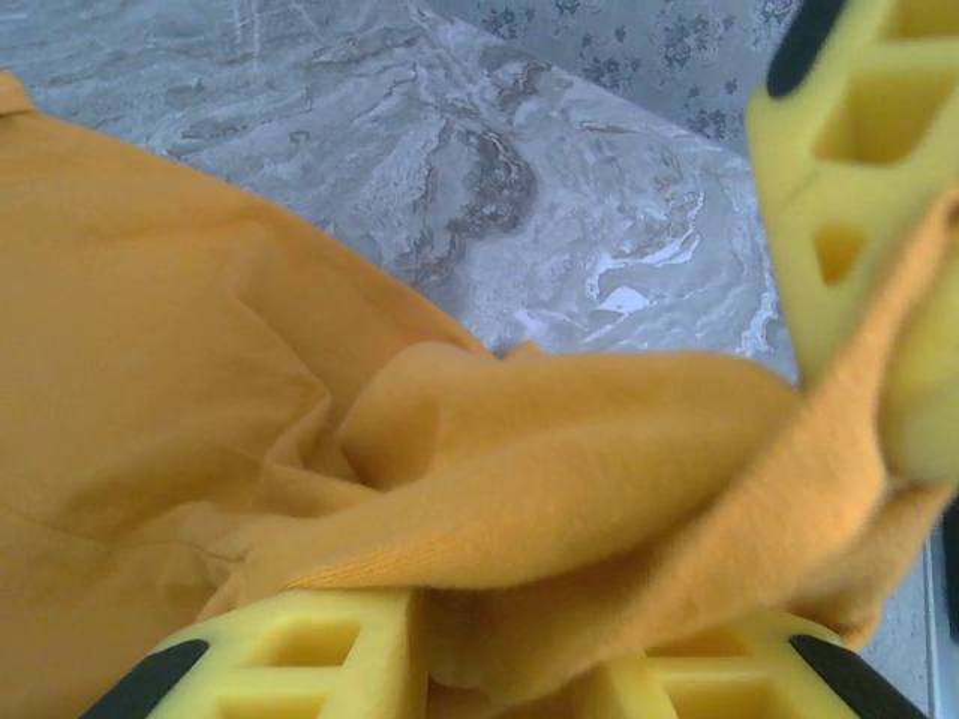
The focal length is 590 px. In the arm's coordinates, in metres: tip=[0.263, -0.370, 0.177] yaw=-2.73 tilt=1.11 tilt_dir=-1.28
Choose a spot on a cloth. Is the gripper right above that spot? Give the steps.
Cloth: pixel (150, 346)
Where the gripper would land: (495, 581)
Error right in the image ≈ -0.127 m
Error up in the image ≈ 0.136 m
Image right, in the arm's axes = (cos(yaw), sin(yaw)) = (cos(-2.73), sin(-2.73)) = (-0.916, -0.400)
Image up, in the arm's axes = (-sin(yaw), cos(yaw)) = (0.400, -0.916)
Move = error right × image right + error up × image up = -0.127 × (-0.916, -0.400) + 0.136 × (0.400, -0.916) = (0.171, -0.074) m
New position = tip + move = (0.263, -0.370) + (0.171, -0.074) = (0.434, -0.444) m
Length of the move = √(0.171² + (-0.074)²) = 0.186 m
Lined up (within 0.02 m)? 0.186 ≥ 0.02, so no
